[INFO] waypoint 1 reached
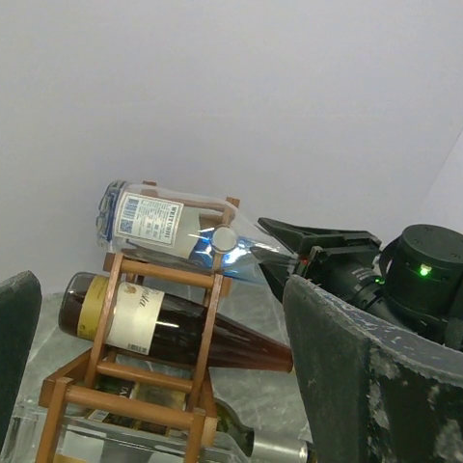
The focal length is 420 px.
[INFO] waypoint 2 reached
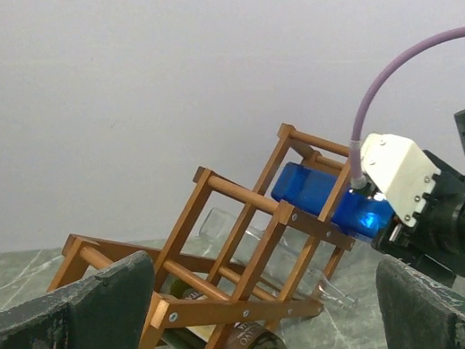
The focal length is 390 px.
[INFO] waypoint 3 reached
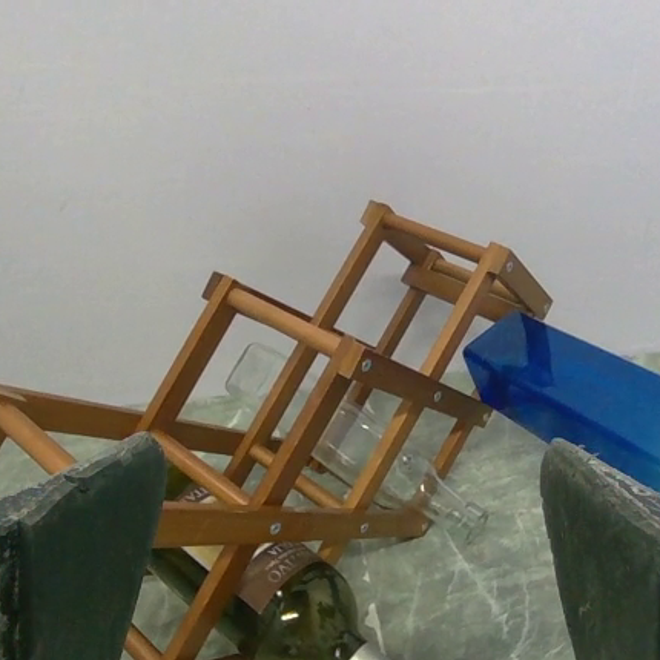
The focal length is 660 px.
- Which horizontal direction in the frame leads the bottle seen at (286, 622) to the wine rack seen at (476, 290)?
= right
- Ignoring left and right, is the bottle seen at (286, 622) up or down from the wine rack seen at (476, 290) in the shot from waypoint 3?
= down
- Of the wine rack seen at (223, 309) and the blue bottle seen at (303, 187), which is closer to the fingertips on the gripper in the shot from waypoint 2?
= wine rack
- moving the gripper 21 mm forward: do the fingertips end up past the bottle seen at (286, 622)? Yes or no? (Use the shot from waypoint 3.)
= No.
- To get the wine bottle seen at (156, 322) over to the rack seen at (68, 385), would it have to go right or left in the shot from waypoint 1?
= left
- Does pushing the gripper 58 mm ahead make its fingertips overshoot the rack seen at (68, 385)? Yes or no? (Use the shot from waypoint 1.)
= Yes.
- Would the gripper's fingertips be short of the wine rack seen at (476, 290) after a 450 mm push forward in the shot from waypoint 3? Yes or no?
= No.
